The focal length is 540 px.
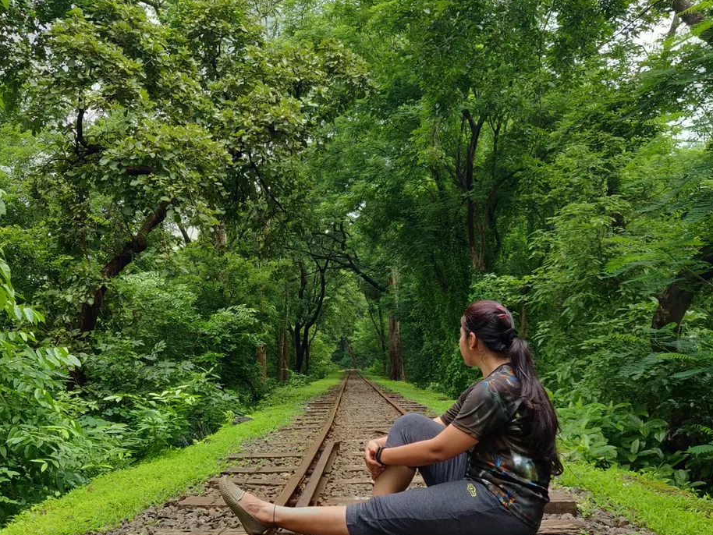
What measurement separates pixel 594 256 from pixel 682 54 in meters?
3.67

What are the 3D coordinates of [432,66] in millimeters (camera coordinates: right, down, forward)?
(1311, -3493, 9858)

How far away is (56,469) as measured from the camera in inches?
221

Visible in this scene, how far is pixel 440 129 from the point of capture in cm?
1517

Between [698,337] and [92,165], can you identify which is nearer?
[698,337]

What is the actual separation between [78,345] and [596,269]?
28.4 ft

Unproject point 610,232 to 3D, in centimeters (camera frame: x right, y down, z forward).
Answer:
(398, -54, 881)

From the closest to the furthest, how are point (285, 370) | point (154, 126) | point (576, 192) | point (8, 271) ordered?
point (8, 271) → point (154, 126) → point (576, 192) → point (285, 370)

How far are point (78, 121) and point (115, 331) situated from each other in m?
3.95

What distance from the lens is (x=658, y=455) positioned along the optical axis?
666 cm

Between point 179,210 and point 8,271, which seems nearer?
point 8,271

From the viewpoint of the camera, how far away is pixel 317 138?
480 inches

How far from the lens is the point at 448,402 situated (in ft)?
45.8

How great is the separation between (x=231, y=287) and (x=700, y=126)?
1358cm

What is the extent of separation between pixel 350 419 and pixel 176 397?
3.46m

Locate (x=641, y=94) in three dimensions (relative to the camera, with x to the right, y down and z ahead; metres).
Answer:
(3.12, -1.88, 6.27)

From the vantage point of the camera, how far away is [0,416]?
4936 millimetres

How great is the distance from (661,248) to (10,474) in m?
7.15

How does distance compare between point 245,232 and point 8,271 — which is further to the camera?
point 245,232

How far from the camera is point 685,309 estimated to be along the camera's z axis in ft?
23.6

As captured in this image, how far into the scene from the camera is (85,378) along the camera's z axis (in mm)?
9641

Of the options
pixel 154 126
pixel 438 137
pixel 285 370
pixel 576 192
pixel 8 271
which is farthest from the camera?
pixel 285 370

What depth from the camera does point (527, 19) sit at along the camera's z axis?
8835mm
